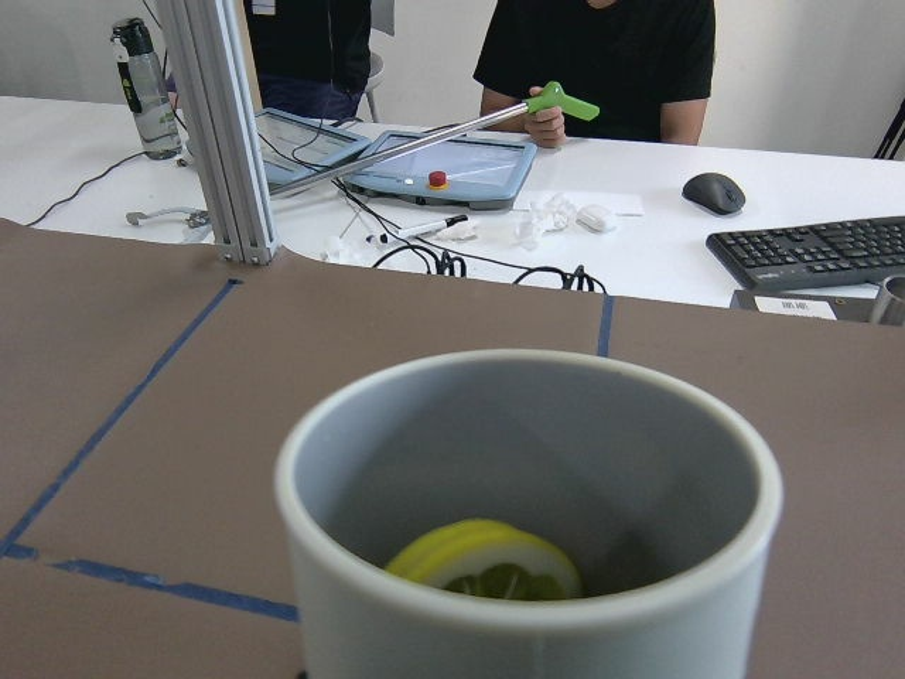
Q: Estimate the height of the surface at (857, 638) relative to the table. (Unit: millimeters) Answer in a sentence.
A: It's 0 millimeters up.
